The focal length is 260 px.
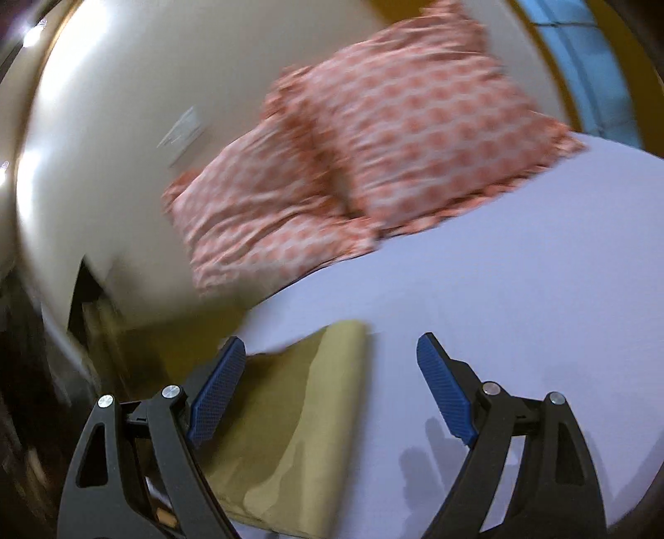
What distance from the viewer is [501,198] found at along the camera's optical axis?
299 mm

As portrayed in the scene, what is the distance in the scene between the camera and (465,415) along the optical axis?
63 mm

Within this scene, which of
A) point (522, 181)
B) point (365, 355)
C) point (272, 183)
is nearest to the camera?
point (365, 355)

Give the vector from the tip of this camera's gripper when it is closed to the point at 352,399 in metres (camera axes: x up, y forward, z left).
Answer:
(-0.062, 0.048, -0.014)

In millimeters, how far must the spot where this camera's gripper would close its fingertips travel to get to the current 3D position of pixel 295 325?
226

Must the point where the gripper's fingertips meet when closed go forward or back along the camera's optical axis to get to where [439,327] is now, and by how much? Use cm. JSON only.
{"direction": "forward", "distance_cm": 7.3}

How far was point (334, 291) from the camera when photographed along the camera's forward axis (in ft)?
1.20

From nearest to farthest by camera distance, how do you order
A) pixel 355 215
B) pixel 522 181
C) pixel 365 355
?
1. pixel 365 355
2. pixel 522 181
3. pixel 355 215

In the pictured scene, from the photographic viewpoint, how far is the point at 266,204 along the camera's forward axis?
1.731 ft

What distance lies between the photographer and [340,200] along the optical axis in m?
0.57

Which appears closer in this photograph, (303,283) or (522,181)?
(522,181)

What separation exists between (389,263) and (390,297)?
0.08m

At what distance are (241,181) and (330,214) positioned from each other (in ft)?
0.69

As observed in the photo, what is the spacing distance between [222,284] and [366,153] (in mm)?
399

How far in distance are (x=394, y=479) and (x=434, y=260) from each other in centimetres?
23.6

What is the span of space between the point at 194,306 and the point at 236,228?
0.48m

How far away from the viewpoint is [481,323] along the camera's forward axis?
17.7cm

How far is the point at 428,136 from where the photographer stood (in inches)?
12.36

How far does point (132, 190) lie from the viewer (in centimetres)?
65.8

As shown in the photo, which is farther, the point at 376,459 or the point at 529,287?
the point at 529,287

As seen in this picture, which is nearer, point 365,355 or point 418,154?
point 365,355

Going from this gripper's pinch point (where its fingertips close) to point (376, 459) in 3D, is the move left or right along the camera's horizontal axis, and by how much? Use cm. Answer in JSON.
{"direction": "right", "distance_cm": 2.8}

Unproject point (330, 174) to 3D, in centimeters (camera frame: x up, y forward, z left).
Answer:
(21.3, 55.0, 0.3)

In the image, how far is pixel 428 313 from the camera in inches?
8.83

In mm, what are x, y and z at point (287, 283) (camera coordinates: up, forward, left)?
(-26, 480, 85)

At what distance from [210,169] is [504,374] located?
65.6cm

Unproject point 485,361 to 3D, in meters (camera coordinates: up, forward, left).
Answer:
(-0.064, 0.148, -0.107)
